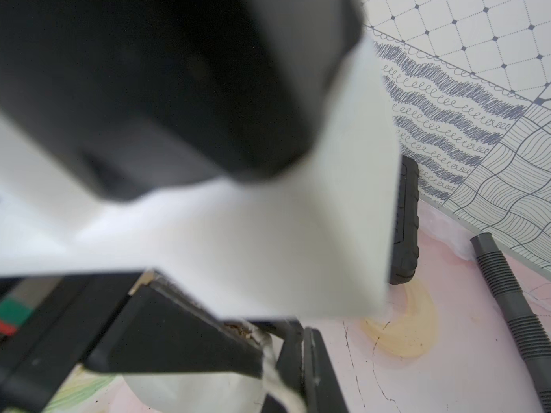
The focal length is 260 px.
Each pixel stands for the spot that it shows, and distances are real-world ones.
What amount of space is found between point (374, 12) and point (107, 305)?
1.964ft

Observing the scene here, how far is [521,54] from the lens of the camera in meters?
0.371

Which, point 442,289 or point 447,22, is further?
point 442,289

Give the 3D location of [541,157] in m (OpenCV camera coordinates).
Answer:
(0.479, -0.082, 0.426)

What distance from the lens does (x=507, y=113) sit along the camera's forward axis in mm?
425

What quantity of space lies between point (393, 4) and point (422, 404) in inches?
24.48

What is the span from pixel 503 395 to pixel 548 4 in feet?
1.788

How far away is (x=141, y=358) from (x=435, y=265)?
1.857 feet

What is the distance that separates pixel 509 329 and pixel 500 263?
4.20 inches

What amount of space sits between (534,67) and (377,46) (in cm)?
26.2

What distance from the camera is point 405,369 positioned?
0.407 meters

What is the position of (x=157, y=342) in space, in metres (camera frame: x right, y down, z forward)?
(-0.032, 0.035, 0.078)

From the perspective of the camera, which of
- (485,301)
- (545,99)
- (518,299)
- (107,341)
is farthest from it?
(485,301)

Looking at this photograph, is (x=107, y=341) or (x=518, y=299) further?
(x=518, y=299)

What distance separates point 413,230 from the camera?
0.459m

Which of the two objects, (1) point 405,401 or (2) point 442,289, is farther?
(2) point 442,289

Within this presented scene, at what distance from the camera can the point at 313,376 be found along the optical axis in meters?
0.072

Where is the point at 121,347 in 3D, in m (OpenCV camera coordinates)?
(-0.038, 0.033, 0.072)

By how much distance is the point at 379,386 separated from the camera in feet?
1.288

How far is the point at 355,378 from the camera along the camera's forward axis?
0.398 metres

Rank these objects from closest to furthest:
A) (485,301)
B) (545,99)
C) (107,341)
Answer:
(107,341) → (545,99) → (485,301)

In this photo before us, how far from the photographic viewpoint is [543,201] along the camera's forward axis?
46.2cm

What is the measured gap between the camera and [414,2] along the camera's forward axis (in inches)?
16.77
